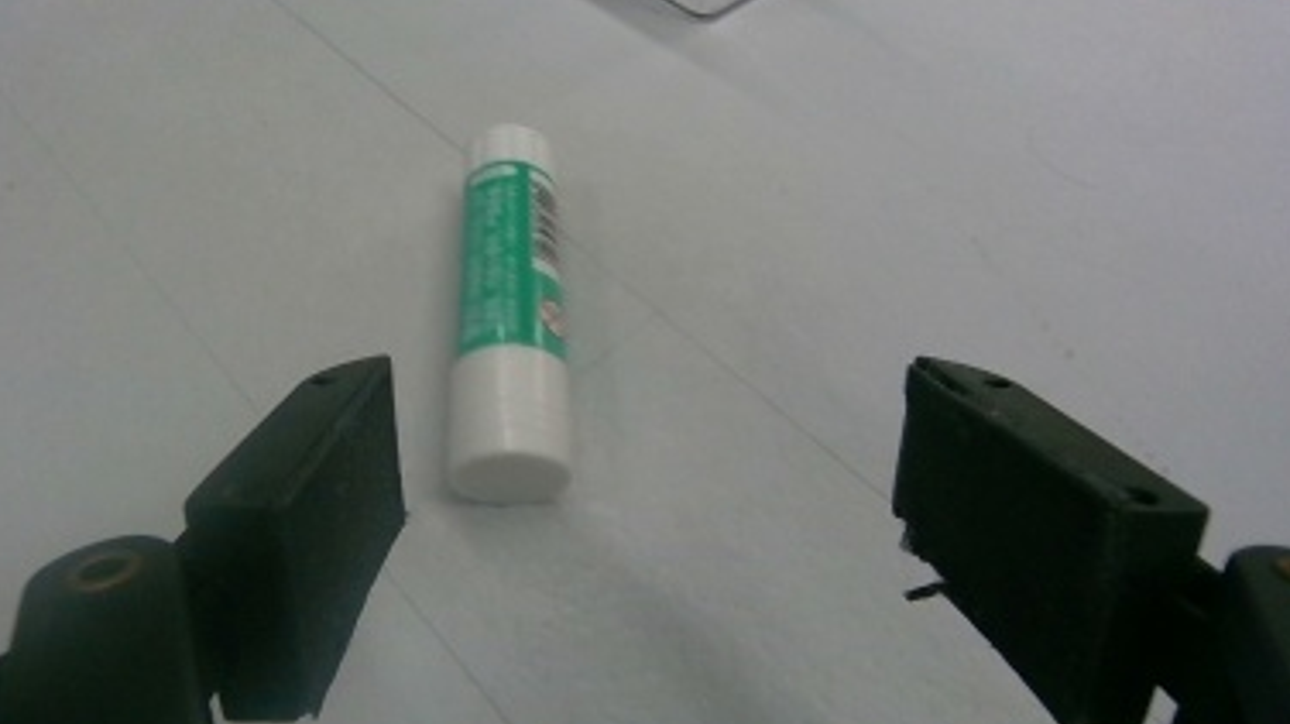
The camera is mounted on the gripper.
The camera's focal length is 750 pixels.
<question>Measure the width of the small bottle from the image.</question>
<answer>I'd estimate 2.2 centimetres.</answer>
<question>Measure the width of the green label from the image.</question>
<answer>I'd estimate 2.2 centimetres.</answer>
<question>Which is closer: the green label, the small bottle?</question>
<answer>I'd say the small bottle.</answer>
